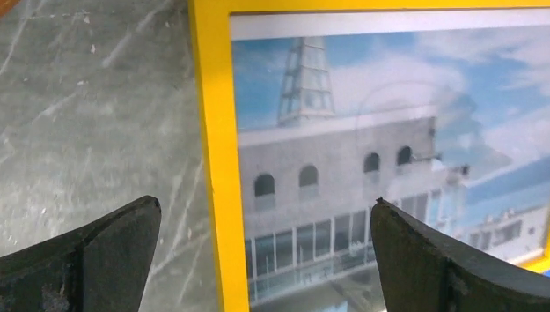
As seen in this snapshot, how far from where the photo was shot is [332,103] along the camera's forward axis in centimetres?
28.7

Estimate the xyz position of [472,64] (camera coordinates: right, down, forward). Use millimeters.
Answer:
(175, -81, 334)

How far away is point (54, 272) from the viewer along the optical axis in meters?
0.08

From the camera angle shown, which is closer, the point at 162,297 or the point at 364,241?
the point at 162,297

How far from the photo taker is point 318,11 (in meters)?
0.26

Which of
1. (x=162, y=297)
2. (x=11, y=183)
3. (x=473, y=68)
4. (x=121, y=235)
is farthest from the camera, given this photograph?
(x=473, y=68)

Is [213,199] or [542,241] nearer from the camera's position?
[213,199]

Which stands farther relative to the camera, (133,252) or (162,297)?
(162,297)

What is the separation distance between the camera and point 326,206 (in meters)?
0.31

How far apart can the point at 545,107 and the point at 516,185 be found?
0.09 m

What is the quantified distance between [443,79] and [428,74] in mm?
19

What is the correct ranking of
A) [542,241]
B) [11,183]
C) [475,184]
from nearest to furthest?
[11,183] → [475,184] → [542,241]

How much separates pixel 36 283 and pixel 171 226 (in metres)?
0.20

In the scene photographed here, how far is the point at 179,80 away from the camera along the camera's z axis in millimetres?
247

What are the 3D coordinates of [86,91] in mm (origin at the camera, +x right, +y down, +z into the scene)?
(-113, -39, 227)

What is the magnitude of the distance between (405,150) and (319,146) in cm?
8.8

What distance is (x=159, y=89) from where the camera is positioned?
24.4 cm

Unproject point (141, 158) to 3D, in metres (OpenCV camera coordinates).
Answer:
(-0.089, 0.001, 0.252)

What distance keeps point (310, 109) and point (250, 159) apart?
0.06m

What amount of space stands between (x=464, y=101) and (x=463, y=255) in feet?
0.96

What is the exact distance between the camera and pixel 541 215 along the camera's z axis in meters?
0.45

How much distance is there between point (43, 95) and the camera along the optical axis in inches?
8.62

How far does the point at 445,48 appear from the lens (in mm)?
316
